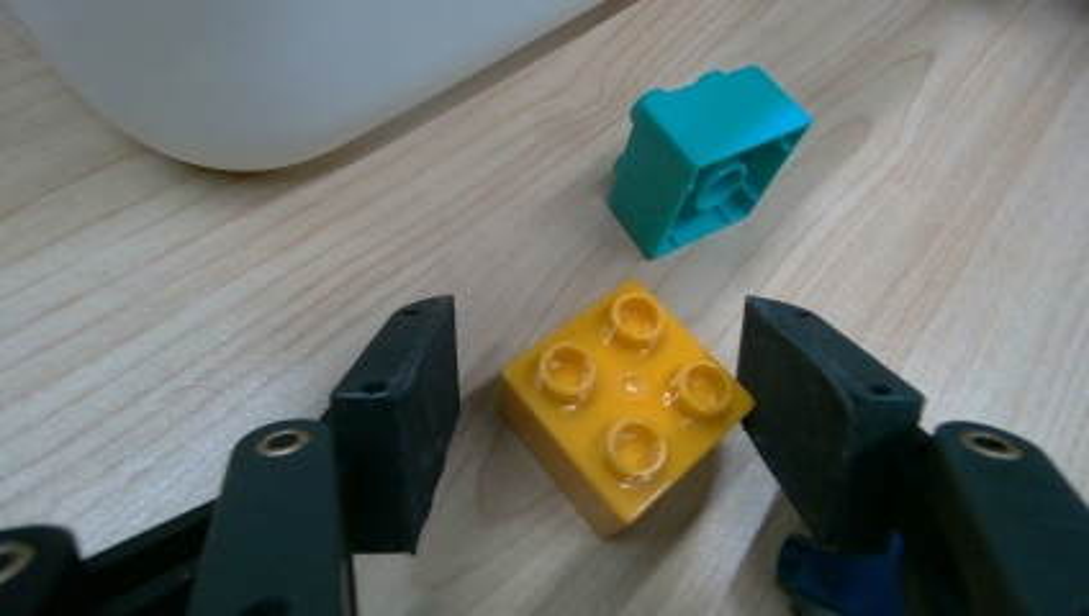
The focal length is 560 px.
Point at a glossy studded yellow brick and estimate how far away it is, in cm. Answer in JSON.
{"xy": [625, 406], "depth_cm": 9.2}
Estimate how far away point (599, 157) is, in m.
0.144
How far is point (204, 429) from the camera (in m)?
0.100
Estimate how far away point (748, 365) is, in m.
0.091
